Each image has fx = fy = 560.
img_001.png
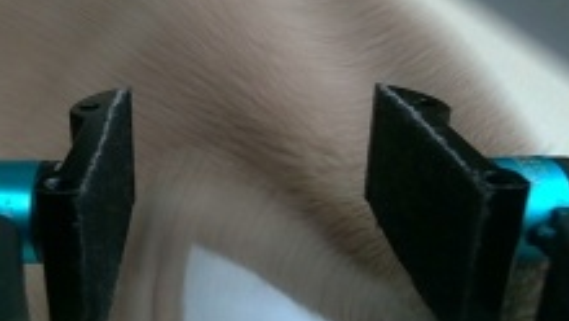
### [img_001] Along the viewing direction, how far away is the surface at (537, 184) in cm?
8.3

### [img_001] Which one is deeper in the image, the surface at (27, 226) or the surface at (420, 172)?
surface at (420, 172)

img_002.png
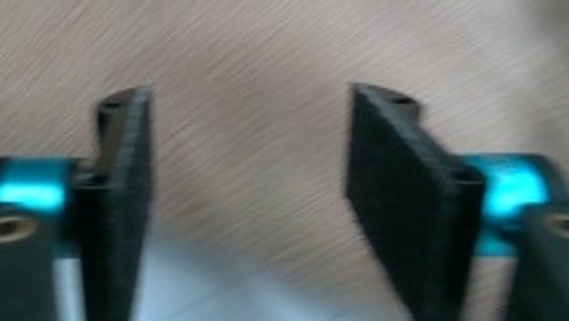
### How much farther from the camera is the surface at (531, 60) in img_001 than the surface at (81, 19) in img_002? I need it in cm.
14.7

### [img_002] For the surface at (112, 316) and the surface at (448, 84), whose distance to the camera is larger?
surface at (448, 84)

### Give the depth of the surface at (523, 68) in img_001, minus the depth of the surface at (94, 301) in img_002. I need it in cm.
25.4

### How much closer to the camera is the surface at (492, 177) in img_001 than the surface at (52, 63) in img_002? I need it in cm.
10.1

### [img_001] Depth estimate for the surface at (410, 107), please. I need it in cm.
9.8

